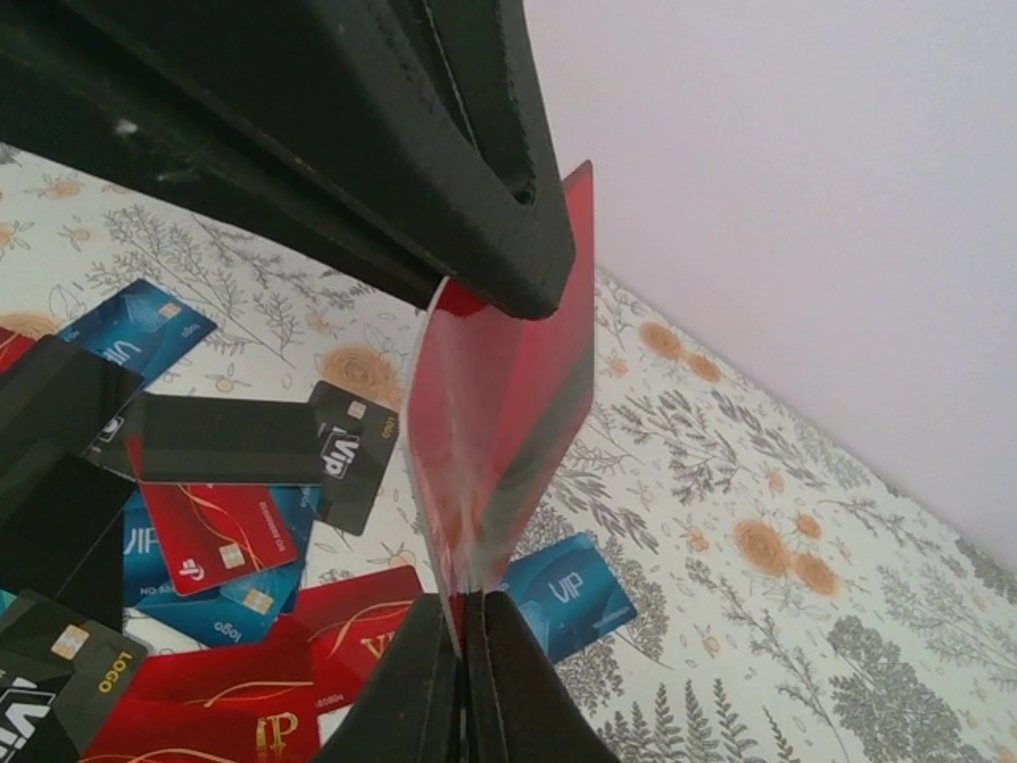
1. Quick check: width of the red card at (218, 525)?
5.2cm.
